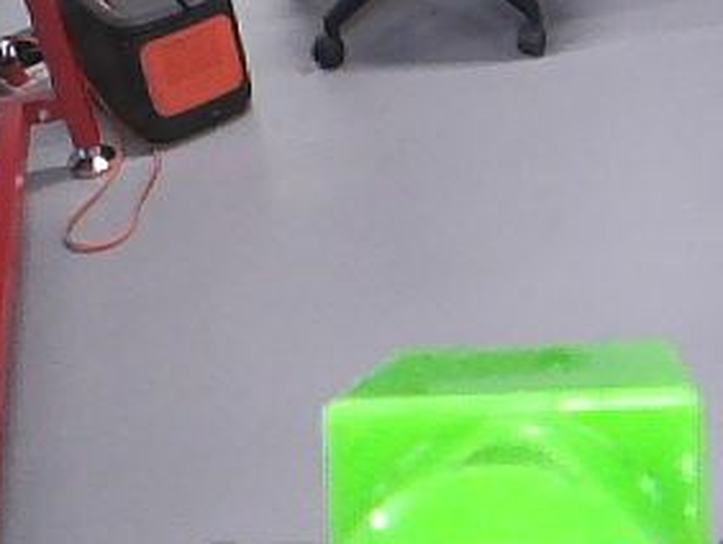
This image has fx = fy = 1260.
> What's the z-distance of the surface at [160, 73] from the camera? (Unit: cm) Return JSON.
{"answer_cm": 212.3}
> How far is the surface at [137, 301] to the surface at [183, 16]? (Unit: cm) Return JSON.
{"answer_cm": 49.2}
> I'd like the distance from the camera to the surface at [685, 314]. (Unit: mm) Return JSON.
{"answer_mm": 1744}
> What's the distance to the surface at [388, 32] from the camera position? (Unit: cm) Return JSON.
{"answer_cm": 243.7}
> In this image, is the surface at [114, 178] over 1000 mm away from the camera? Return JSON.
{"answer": true}
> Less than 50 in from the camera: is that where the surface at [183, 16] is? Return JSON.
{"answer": false}
